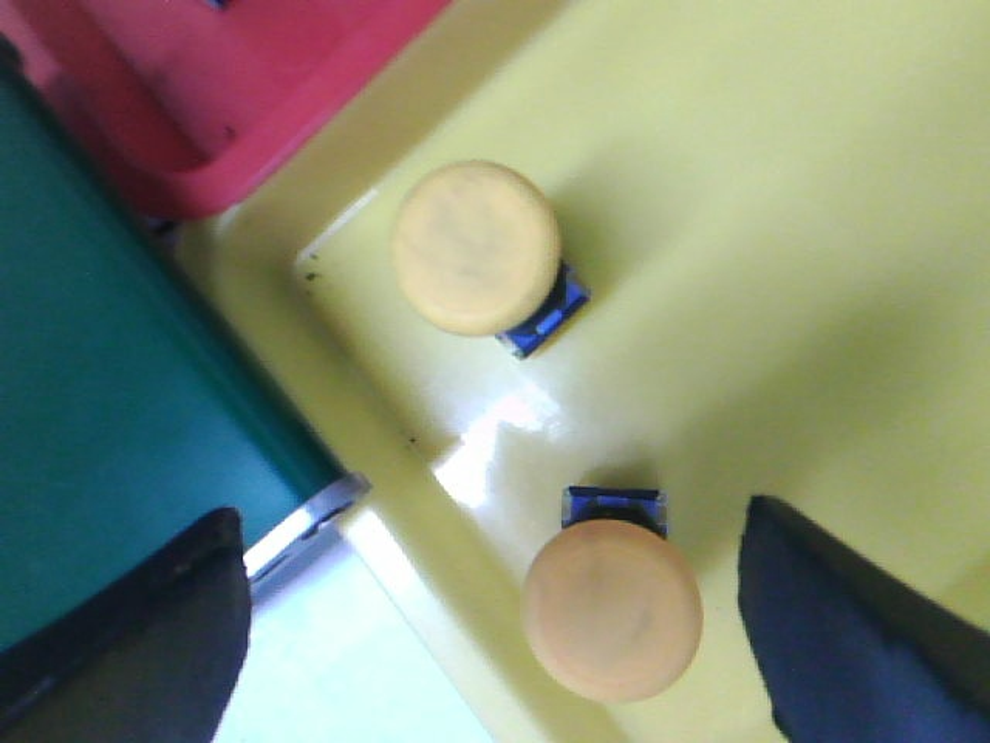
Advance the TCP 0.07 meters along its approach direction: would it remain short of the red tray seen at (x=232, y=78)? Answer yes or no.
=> Yes.
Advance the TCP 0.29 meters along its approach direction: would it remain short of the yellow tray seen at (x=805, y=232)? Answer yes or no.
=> No.
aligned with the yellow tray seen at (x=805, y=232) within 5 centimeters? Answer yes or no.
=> No.
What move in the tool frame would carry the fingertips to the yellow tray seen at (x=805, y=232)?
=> Right by 0.089 meters, up by 0.024 meters, forward by 0.128 meters.
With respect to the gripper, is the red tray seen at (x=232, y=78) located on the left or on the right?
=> Left.
